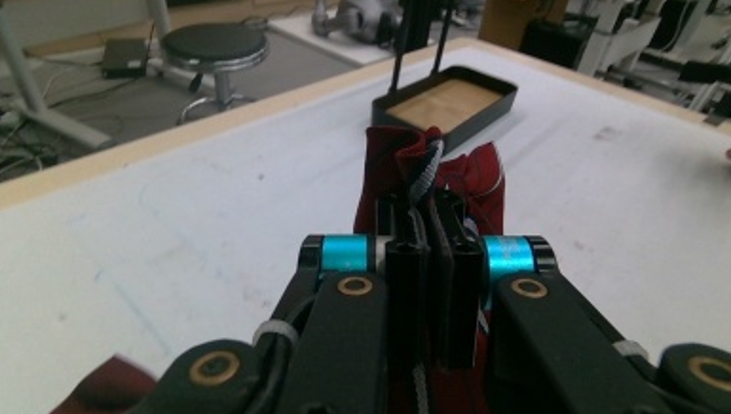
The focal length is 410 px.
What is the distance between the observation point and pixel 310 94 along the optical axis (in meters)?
0.563

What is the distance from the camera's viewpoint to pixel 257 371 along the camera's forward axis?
54 mm

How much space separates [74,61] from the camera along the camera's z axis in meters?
2.038

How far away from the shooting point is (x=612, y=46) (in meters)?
1.949

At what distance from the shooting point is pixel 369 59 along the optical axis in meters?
2.294

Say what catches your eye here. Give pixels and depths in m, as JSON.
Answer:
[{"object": "red cloth", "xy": [420, 175], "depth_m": 0.098}]

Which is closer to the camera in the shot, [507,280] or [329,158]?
[507,280]

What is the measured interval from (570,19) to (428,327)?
359.1 centimetres

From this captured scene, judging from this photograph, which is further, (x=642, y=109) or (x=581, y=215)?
(x=642, y=109)

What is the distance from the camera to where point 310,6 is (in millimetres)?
2928

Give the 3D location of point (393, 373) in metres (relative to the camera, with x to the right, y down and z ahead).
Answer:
(0.006, 0.034, 0.085)

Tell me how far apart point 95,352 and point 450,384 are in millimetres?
233

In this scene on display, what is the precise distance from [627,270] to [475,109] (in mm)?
262

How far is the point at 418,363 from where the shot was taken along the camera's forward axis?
8.4 centimetres

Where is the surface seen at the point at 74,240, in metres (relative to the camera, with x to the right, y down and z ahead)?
(-0.212, 0.024, 0.305)

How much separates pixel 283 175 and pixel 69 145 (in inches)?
57.09

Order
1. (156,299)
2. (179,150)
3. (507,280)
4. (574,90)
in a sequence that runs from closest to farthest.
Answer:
1. (507,280)
2. (156,299)
3. (179,150)
4. (574,90)

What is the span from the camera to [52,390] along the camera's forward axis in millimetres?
223
